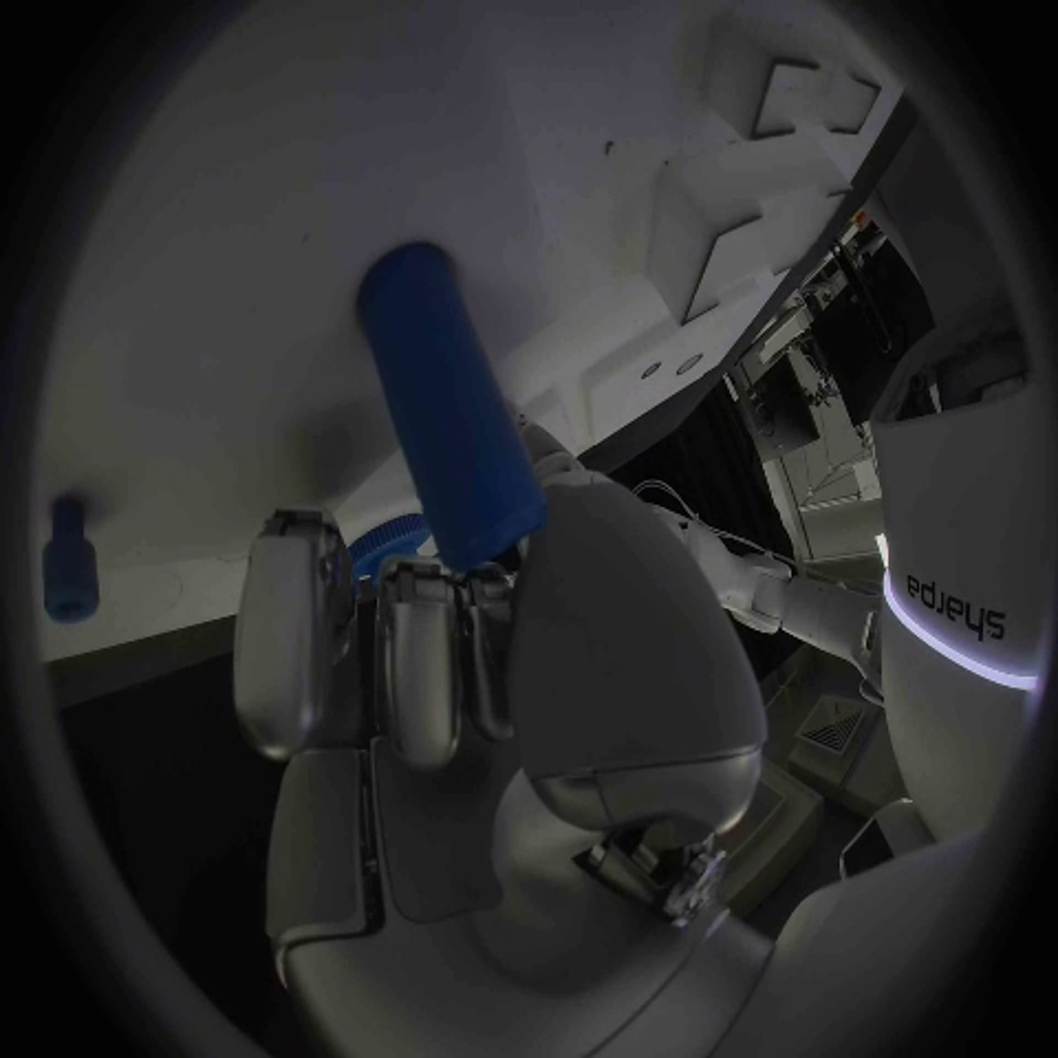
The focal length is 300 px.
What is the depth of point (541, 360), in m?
0.11
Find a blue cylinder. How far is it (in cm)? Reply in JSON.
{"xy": [479, 490], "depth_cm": 3.3}
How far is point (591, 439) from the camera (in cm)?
26.0
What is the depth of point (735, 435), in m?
1.19
